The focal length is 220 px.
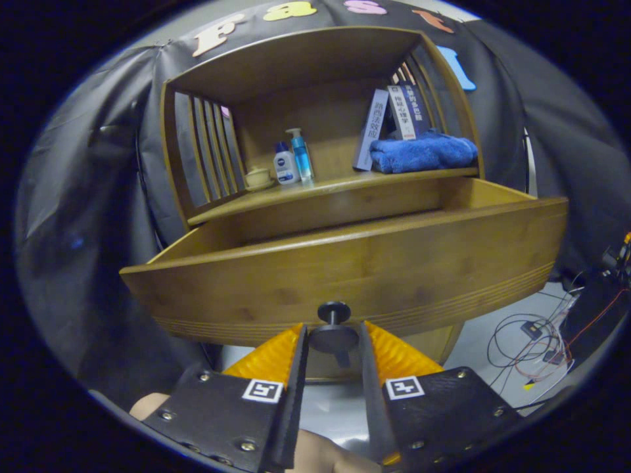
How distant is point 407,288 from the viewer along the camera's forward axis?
0.153m

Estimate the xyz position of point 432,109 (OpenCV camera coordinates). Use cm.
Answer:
(25.0, -33.2, 34.4)

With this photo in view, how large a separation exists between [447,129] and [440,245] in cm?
36.8

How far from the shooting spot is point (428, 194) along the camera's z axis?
16.54 inches

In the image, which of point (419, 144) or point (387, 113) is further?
point (387, 113)

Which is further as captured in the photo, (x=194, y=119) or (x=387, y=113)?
(x=387, y=113)

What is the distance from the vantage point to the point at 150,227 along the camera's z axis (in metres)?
0.609

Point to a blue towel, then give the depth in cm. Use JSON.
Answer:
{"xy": [423, 152], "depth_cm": 27.0}

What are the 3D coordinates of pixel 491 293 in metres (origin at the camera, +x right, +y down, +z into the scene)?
(0.169, 0.062, 0.149)

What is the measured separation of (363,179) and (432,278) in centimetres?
22.3

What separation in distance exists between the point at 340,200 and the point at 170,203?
0.616 metres

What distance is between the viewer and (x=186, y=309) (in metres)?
0.196

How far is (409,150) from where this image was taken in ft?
0.912

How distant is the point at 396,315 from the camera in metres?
0.164

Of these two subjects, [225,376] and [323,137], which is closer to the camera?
[225,376]

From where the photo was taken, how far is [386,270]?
0.149m

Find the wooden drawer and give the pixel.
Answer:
[355,269]

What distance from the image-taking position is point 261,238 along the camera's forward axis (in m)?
0.495

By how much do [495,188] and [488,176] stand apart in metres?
0.608

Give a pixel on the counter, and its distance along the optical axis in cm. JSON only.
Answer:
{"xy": [329, 187], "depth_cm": 31.6}
